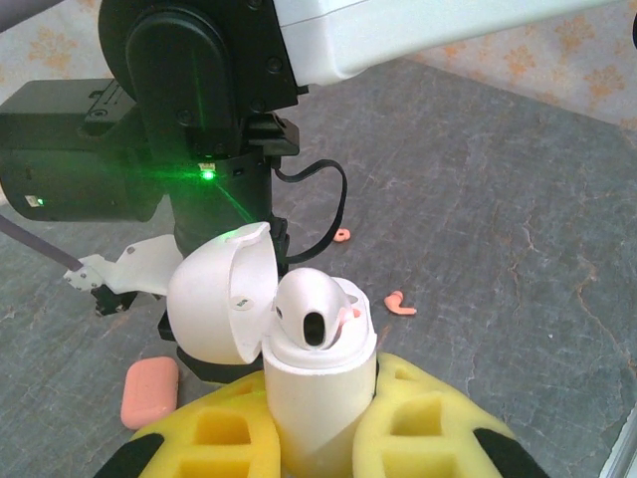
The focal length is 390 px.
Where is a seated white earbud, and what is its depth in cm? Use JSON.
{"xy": [313, 304], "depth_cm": 6.4}
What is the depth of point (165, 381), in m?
0.337
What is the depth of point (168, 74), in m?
0.135
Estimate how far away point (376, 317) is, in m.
0.391
